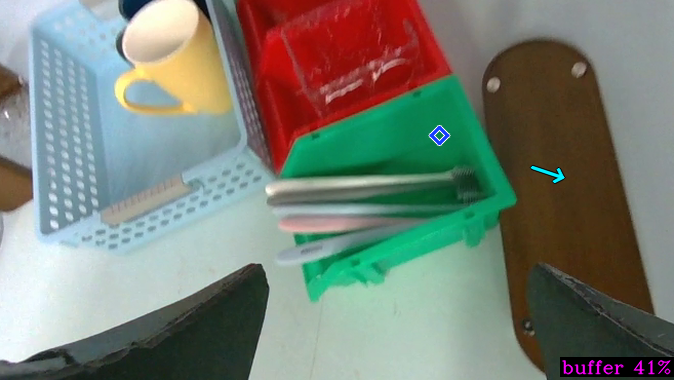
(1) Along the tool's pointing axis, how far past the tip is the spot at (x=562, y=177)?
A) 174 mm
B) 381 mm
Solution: A
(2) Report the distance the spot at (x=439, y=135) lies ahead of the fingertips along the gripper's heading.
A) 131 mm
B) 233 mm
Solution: B
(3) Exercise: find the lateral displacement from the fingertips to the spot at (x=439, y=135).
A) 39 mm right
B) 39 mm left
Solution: A
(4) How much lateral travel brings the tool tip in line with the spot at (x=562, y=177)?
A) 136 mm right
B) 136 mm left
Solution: A
